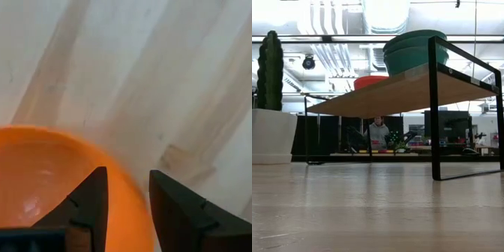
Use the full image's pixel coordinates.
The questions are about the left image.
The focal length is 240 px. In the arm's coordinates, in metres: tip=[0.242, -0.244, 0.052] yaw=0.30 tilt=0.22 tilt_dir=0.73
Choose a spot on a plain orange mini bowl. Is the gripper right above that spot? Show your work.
Plain orange mini bowl: at (10, 196)
Where the gripper would land: (111, 150)
Offset right in the picture ≈ -0.063 m
Offset up in the picture ≈ -0.028 m
Picture right, in the arm's axes = (cos(yaw), sin(yaw)) = (cos(0.30), sin(0.30)) = (0.955, 0.296)
Picture up, in the arm's axes = (-sin(yaw), cos(yaw)) = (-0.296, 0.955)
Move = offset right * picture right + offset up * picture up = -0.063 * (0.955, 0.296) + (-0.028) * (-0.296, 0.955) = (-0.052, -0.045) m
Target = tip + move = (0.242, -0.244) + (-0.052, -0.045) = (0.190, -0.289) m
Distance to move = sqrt((-0.052)^2 + (-0.045)^2) = 0.069 m
Lined up (within 0.02 m)? 0.069 >= 0.02, so no
